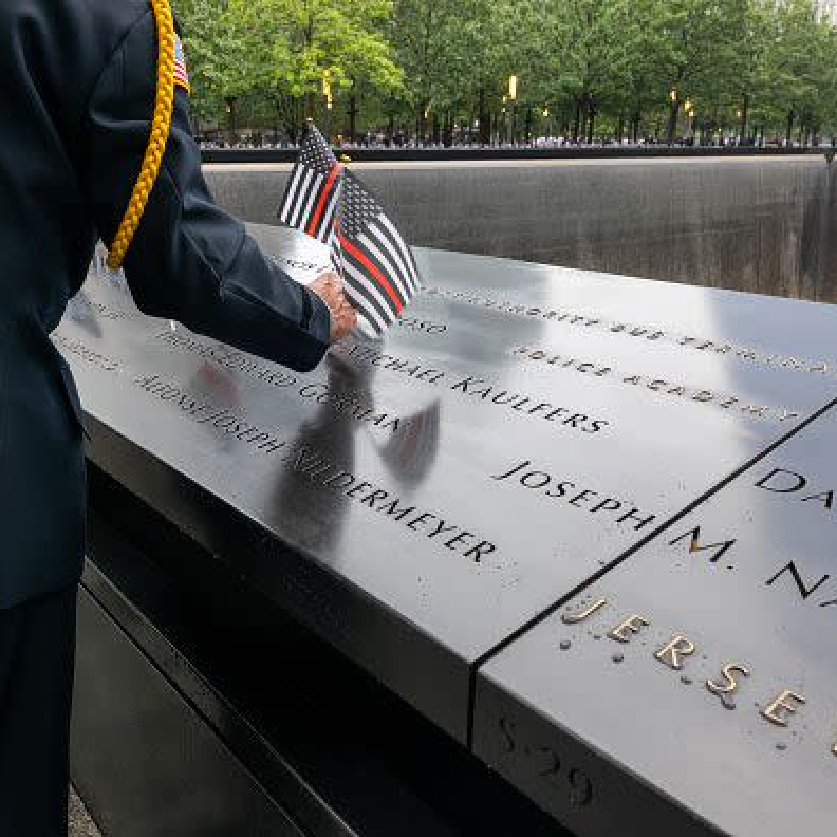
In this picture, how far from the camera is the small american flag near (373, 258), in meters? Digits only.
2.248
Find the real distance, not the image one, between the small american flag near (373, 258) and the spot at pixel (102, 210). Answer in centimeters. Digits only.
75.4
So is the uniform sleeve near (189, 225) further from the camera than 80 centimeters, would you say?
Yes
